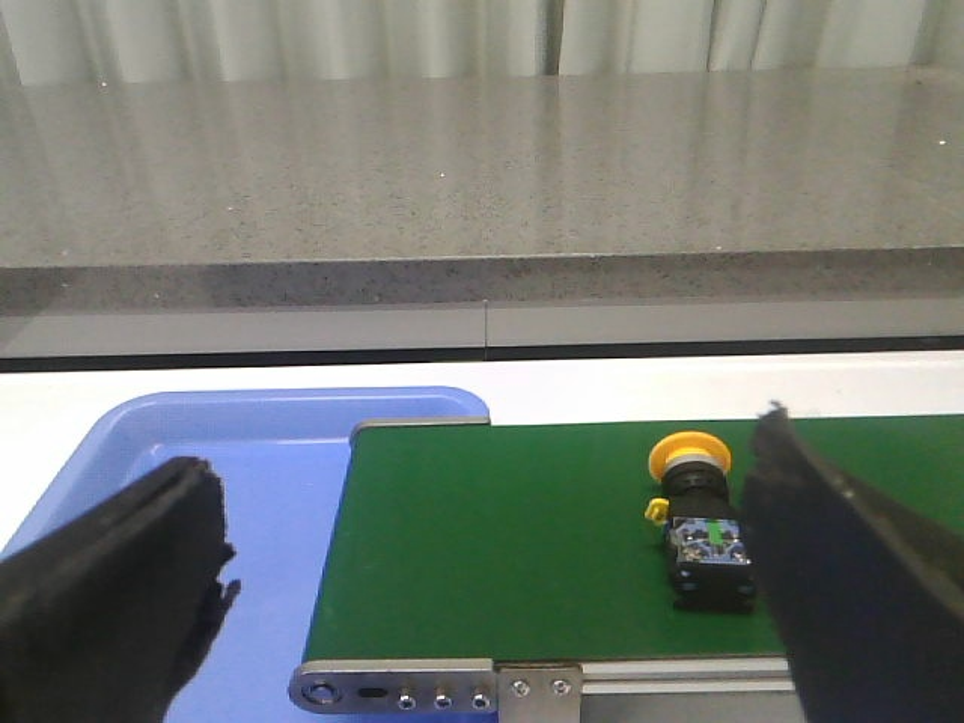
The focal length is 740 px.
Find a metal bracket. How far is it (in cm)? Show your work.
Location: (536, 693)
Edges: (499, 693), (580, 693)
Span in the image = 580 − 499 = 81 px
Physical span ≈ 3.3 cm
Depth = focal length × physical span ÷ span in the image = 740 × 3.3 ÷ 81 = 30.1 cm
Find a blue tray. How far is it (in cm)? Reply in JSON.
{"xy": [276, 445], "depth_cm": 51.4}
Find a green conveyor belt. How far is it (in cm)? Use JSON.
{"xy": [500, 543], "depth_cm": 35.0}
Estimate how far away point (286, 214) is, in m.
0.651
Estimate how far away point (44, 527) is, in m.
0.415
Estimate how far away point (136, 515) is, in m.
0.087
